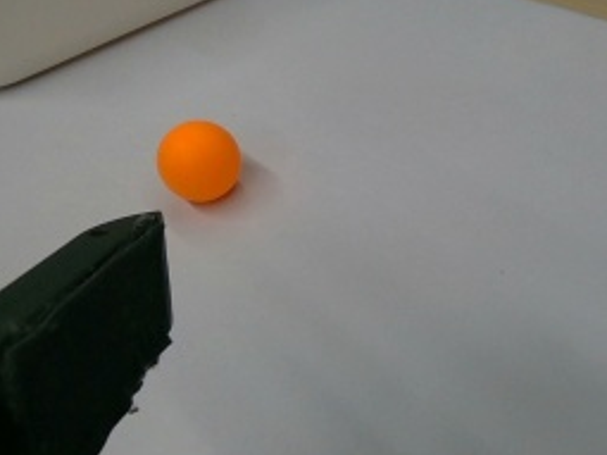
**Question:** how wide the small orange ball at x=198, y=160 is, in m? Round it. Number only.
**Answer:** 0.04

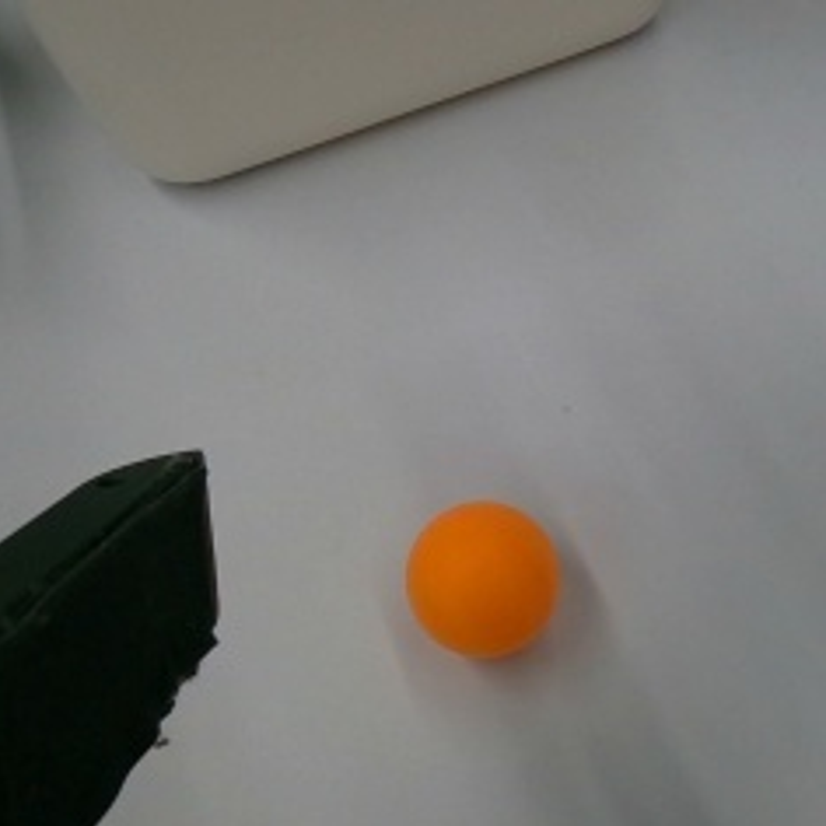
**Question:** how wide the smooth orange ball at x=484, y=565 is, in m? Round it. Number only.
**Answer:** 0.04

